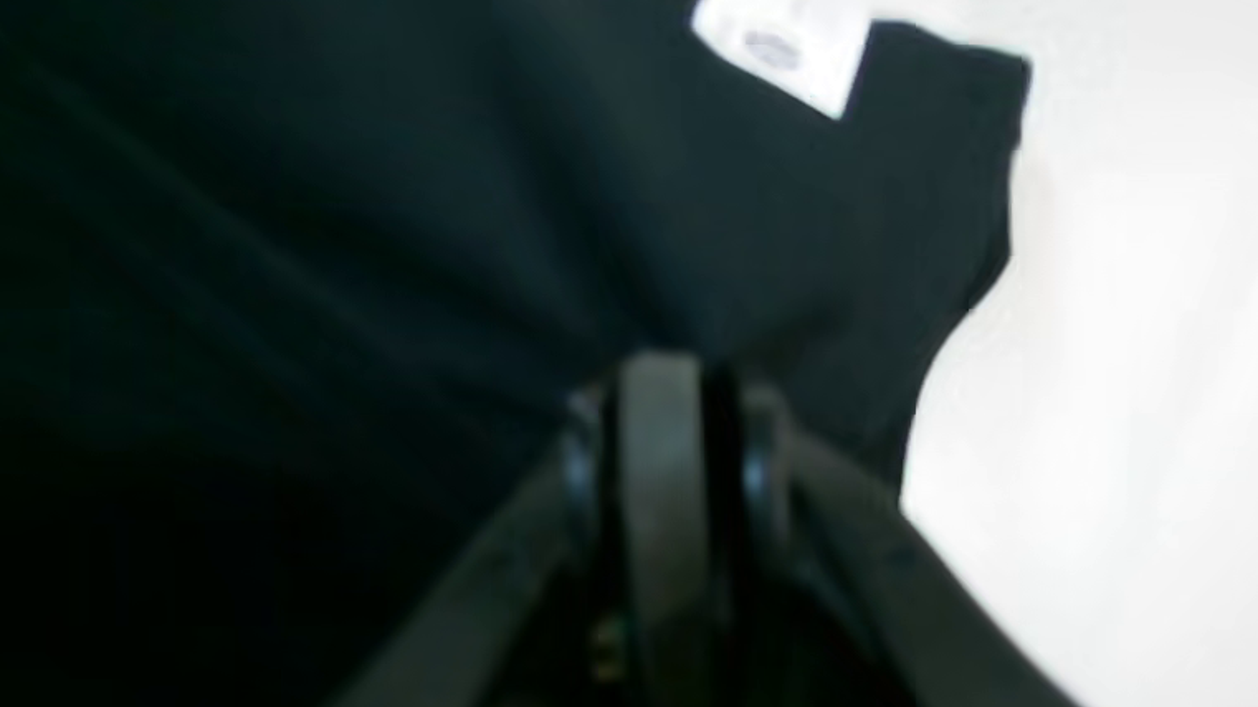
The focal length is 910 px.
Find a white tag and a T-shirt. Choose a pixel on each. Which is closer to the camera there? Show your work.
White tag: pixel (781, 37), depth ≈ 19.7 cm
T-shirt: pixel (185, 189), depth ≈ 15.9 cm
Depths: 15.9 < 19.7
Answer: T-shirt
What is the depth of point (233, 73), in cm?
16.0
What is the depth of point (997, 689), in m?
0.07
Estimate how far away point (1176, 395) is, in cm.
24.0
